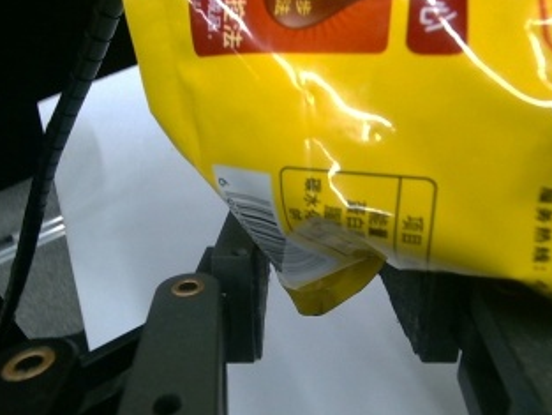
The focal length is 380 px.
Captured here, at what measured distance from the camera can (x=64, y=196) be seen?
285mm

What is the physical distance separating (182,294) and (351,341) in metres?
0.132

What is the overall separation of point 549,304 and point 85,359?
7.9 cm

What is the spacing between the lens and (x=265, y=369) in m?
0.180

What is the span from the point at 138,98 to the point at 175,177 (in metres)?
0.117

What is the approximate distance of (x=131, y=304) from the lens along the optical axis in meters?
0.217

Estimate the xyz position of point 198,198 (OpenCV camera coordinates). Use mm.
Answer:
(-52, -6, 260)

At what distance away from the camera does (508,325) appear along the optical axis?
5.9 cm

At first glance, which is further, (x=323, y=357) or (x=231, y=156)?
(x=323, y=357)

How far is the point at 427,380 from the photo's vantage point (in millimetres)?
164

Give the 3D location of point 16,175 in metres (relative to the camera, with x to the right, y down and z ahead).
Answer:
(-0.743, -0.092, 1.134)

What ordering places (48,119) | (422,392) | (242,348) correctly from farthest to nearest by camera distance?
(48,119) > (422,392) > (242,348)

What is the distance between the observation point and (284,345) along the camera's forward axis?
18.6 centimetres

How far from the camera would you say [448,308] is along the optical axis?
0.075 meters

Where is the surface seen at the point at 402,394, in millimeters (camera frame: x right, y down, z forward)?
(55, 81, 163)

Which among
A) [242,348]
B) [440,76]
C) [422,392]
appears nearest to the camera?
[440,76]

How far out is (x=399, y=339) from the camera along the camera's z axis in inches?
7.00

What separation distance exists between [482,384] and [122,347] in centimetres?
6.4

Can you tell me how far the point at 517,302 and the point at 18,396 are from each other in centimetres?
7.7

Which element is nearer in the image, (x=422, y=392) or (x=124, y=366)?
(x=124, y=366)

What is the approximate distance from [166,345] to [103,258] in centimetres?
20.4

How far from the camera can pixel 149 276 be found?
0.745ft
